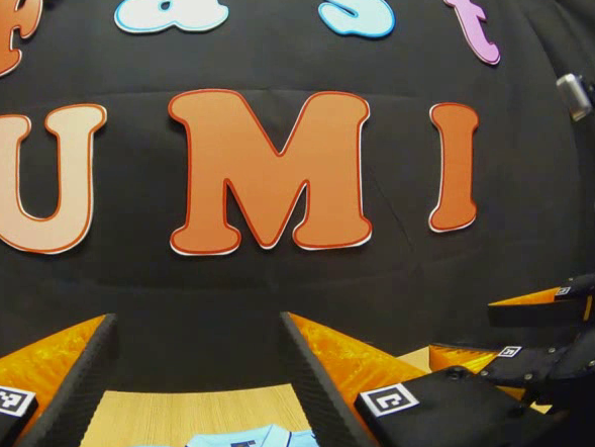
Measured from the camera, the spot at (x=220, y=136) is 517 millimetres away.
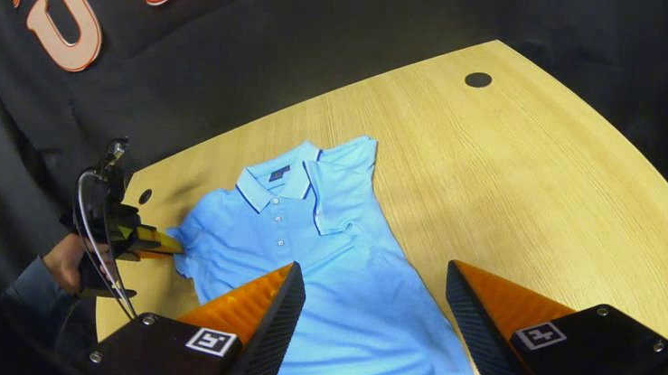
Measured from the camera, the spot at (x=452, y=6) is 406 millimetres away.
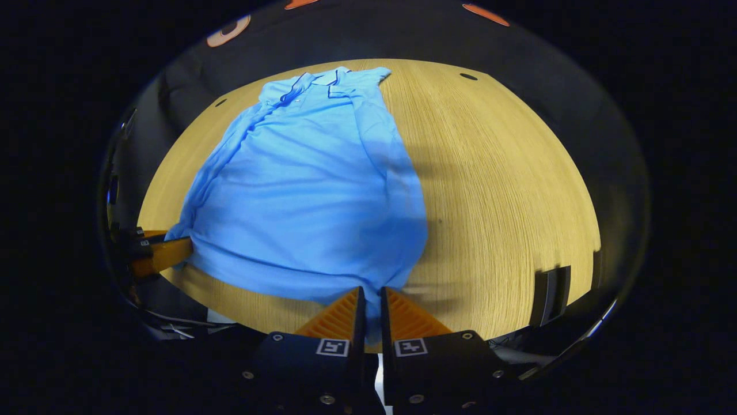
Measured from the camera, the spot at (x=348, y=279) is 137 millimetres away.
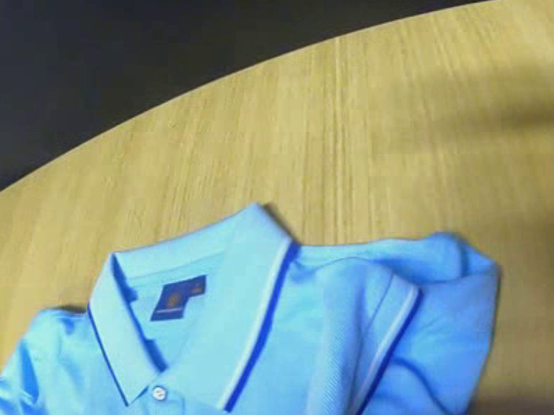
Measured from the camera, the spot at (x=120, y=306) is 277 millimetres away.
